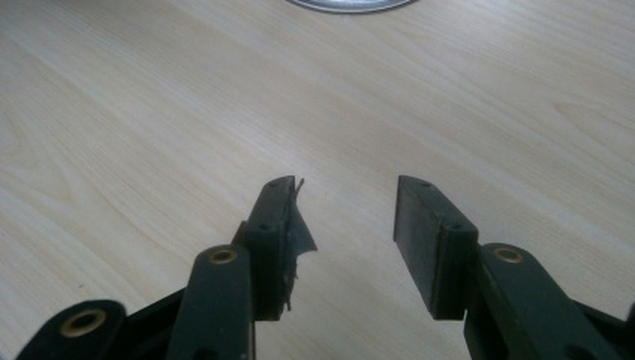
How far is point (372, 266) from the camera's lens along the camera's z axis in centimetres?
15.3

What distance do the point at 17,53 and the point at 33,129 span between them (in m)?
0.063

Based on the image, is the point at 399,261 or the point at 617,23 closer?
the point at 399,261

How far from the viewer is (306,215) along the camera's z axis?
0.163 metres

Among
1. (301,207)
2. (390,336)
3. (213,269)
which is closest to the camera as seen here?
(213,269)

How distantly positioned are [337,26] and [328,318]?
169mm

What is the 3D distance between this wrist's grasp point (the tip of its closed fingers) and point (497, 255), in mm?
54

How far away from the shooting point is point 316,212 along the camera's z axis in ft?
0.535

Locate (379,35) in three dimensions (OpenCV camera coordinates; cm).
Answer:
(3.9, -8.9, 20.0)

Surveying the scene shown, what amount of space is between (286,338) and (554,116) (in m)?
0.180

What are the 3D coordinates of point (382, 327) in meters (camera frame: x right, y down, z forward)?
(0.029, 0.065, 0.143)

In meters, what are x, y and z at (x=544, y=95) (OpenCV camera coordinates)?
(0.127, -0.047, 0.180)

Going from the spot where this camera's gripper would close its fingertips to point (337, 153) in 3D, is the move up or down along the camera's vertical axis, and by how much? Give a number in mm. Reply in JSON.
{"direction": "up", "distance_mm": 20}

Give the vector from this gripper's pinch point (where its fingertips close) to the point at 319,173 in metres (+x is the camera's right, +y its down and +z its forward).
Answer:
(-0.007, -0.010, 0.058)

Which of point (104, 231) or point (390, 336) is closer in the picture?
point (390, 336)

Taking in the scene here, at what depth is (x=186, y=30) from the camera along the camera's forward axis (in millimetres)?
209

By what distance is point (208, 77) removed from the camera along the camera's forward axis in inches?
7.67

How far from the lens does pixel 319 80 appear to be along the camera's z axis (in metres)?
0.191

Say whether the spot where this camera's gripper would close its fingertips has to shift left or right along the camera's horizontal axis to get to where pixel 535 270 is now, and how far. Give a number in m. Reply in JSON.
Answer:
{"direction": "right", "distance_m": 0.034}

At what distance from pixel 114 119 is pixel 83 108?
0.88 inches

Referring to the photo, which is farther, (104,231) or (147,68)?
(147,68)

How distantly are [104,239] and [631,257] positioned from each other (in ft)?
0.826

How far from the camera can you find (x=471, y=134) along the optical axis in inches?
6.85

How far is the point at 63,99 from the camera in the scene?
0.637ft

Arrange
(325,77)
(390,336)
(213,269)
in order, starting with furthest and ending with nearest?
(325,77) → (390,336) → (213,269)

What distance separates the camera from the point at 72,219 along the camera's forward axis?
0.167 metres

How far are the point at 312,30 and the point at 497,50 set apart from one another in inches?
4.43
